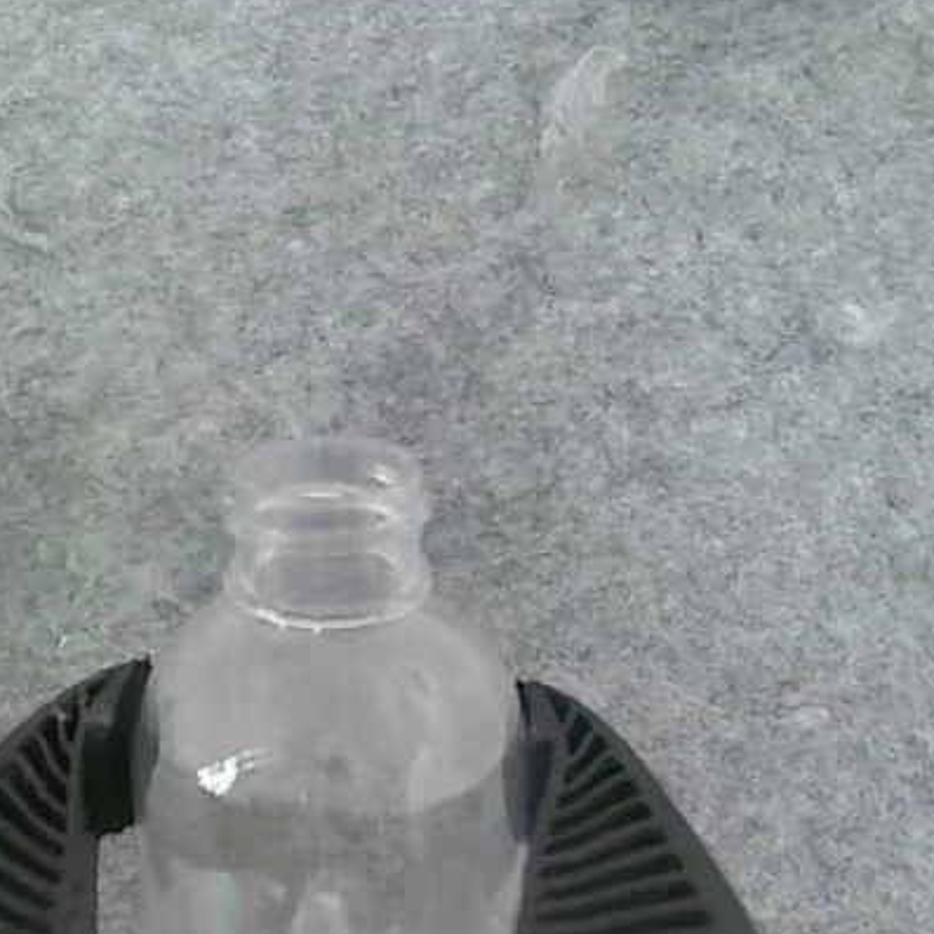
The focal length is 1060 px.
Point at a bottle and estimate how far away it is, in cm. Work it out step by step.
Pixel: (330, 775)
Endpoints: (137, 768), (523, 768)
Apparent size = 523 - 137 = 386 px
Actual size ~ 4.4 cm
Distance from the camera = focal length * actual size / apparent size = 1060 * 4.4 / 386 = 12.1 cm
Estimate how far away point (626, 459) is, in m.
0.284
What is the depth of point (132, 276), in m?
0.307
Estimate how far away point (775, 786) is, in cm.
25.1
